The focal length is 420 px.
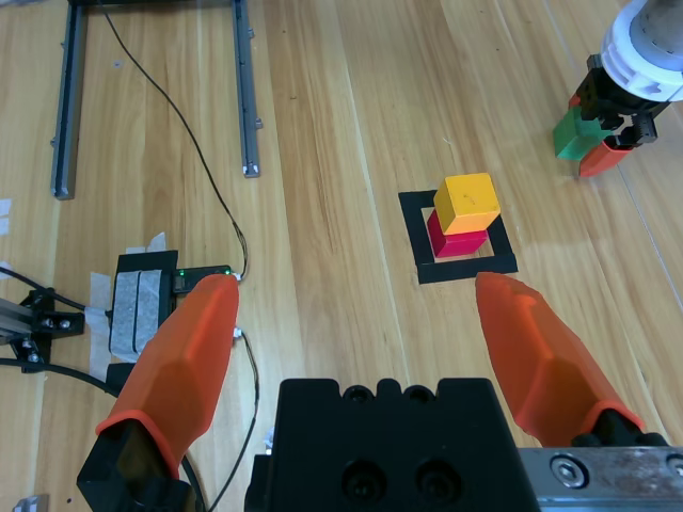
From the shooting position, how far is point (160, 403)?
91 millimetres

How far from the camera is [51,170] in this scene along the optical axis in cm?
42.8

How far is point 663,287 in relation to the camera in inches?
16.40

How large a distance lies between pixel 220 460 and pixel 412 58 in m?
0.484

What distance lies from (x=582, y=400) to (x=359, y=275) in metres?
0.316

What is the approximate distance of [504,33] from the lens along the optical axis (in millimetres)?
532

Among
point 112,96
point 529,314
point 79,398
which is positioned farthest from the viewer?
point 112,96

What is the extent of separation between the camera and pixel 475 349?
0.387 metres

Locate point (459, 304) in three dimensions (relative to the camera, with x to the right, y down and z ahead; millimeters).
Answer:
(113, 38, 401)

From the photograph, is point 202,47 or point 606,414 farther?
point 202,47

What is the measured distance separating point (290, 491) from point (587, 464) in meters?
0.052

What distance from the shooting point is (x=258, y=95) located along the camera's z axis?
477mm

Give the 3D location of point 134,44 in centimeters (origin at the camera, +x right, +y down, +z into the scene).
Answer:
(-24.7, -26.4, 49.4)

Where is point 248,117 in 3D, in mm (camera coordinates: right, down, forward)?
(-101, -159, 451)

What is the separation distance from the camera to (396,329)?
39.0cm

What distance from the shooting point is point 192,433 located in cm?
10.2

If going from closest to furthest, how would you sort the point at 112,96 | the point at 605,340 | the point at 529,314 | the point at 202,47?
the point at 529,314 < the point at 605,340 < the point at 112,96 < the point at 202,47

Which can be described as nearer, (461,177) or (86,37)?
(461,177)

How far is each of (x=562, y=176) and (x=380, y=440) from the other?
473mm

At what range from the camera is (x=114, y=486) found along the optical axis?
0.240 ft

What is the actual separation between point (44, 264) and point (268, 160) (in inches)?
9.41

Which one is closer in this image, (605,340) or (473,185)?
(473,185)

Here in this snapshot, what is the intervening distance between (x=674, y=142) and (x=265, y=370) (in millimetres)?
526
